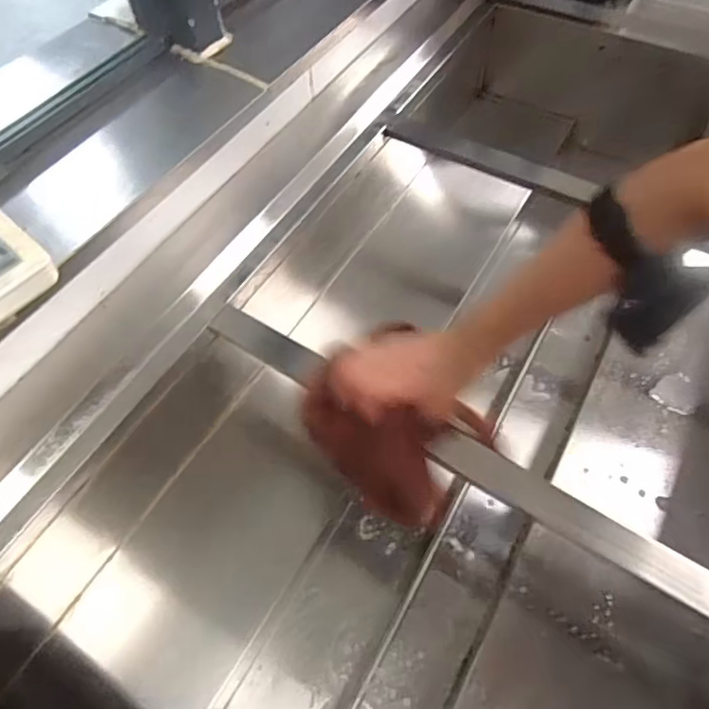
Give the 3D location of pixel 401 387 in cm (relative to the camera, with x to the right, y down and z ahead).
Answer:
(3.8, 2.3, 46.8)

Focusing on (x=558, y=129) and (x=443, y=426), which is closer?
(x=443, y=426)

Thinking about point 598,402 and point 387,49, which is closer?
point 598,402

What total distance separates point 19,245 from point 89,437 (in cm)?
18.1

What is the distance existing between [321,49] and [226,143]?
0.194 metres

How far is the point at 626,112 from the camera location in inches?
35.68

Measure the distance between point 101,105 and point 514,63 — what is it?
2.136 feet

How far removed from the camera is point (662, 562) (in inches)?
17.36

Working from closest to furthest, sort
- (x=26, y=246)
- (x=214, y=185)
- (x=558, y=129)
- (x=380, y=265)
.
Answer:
(x=26, y=246) → (x=214, y=185) → (x=558, y=129) → (x=380, y=265)

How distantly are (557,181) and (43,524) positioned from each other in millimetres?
600

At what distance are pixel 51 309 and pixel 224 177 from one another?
22.7 cm

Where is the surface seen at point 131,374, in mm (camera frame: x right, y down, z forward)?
(-204, 15, 532)

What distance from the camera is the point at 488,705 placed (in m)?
0.544

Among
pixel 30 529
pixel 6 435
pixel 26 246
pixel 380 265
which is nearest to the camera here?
pixel 26 246

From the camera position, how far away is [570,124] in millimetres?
935

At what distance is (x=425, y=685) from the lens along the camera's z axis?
612 millimetres

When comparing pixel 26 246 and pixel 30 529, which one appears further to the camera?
pixel 30 529

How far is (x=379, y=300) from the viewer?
1.108 metres

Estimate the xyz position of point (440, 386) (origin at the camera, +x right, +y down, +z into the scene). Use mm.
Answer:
(70, 23, 473)

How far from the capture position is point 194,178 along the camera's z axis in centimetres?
59.9

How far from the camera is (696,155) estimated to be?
13.36 inches

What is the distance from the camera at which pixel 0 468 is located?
55.1cm

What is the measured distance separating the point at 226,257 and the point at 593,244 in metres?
0.363
